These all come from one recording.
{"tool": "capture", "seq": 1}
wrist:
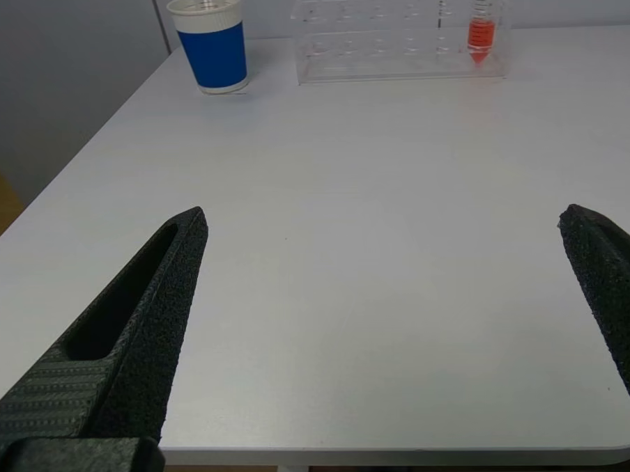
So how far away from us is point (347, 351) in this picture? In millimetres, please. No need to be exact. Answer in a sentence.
The camera sees point (347, 351) at a depth of 253 mm.
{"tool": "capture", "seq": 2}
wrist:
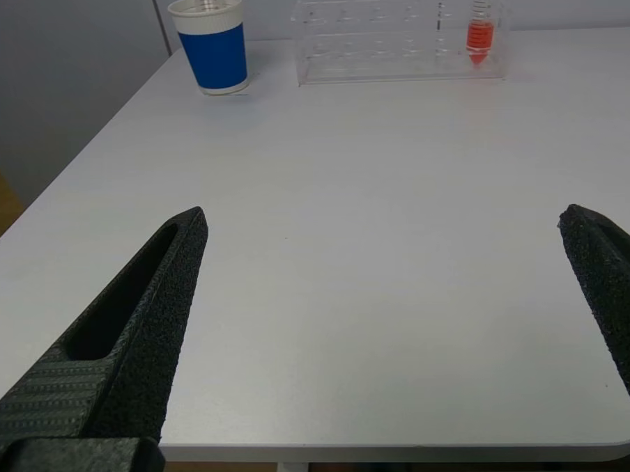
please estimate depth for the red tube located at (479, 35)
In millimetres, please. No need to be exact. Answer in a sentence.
The camera's distance to the red tube located at (479, 35) comes out to 487 mm.
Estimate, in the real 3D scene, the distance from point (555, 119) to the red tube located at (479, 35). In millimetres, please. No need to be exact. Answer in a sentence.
Point (555, 119) and the red tube located at (479, 35) sit about 137 mm from each other.
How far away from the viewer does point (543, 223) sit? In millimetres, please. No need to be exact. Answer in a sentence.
The camera sees point (543, 223) at a depth of 313 mm.
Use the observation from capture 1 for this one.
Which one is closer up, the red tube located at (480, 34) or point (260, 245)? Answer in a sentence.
Looking at the red tube located at (480, 34) and point (260, 245), what sits nearer the lens is point (260, 245).
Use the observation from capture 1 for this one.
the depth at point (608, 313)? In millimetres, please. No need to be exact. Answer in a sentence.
From where the picture was taken, point (608, 313) is about 95 mm away.
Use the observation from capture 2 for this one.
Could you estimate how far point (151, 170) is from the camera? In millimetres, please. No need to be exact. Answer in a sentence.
The camera's distance to point (151, 170) comes out to 425 mm.
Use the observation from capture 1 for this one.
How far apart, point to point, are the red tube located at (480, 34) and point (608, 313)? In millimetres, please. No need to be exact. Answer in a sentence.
distance from the red tube located at (480, 34) to point (608, 313) is roughly 473 mm
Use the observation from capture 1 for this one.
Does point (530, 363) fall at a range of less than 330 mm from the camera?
Yep.
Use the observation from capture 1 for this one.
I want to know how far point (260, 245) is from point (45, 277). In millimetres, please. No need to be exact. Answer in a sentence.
Measured point to point, point (260, 245) and point (45, 277) are 151 mm apart.
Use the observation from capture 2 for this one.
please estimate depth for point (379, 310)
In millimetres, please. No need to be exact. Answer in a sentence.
The camera is separated from point (379, 310) by 273 mm.
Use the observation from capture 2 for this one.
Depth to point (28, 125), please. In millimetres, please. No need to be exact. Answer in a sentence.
Point (28, 125) lies at roughly 877 mm from the camera.
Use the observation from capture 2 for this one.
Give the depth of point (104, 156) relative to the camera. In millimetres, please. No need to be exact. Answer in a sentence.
By my estimate, point (104, 156) is 455 mm from the camera.
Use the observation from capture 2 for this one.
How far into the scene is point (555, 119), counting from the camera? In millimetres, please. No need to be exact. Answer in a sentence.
The estimated depth of point (555, 119) from the camera is 424 mm.
